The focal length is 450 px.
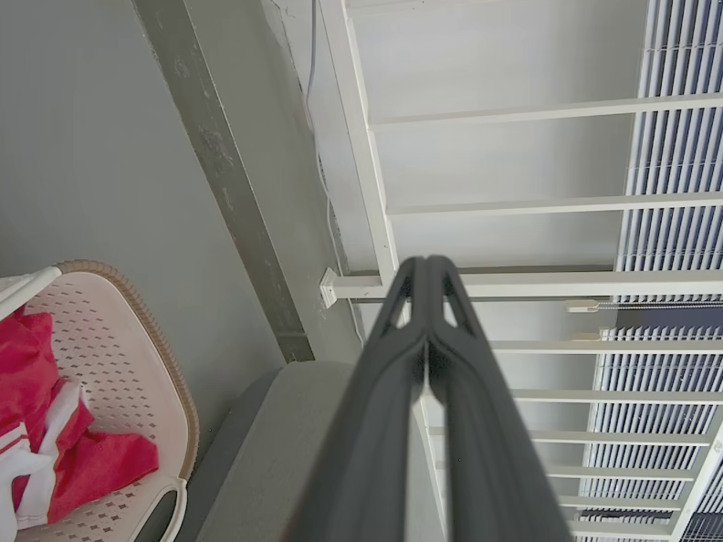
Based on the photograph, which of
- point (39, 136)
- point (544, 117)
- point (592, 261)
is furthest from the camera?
point (592, 261)

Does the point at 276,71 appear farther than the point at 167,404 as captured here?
Yes

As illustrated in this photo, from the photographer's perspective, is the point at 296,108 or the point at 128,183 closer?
the point at 128,183

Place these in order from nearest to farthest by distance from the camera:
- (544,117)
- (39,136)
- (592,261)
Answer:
(39,136)
(544,117)
(592,261)

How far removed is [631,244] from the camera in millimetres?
881

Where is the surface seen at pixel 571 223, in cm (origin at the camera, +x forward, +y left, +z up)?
(104.9, -51.6, 11.7)

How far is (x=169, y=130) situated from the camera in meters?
0.689

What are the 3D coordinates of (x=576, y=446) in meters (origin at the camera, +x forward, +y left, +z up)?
(1.283, -0.633, -0.522)

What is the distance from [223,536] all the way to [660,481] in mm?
1305

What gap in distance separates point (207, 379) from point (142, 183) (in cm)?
33.1

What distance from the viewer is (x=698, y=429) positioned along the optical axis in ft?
3.715

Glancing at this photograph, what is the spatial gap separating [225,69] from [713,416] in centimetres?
138.2

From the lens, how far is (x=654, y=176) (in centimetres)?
76.3

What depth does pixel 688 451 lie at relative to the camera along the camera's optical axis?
3.880 feet

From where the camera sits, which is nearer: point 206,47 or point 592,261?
point 206,47

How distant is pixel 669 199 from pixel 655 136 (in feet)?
0.404

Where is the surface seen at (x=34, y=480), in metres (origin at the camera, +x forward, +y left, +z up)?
(0.438, 0.300, -0.193)

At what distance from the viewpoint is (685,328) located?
38.79 inches

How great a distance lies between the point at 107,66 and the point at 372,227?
51.7 cm

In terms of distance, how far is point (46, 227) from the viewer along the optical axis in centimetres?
51.1

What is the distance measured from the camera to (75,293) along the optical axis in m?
0.438

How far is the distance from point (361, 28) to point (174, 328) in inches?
27.39

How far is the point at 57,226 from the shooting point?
20.58 inches
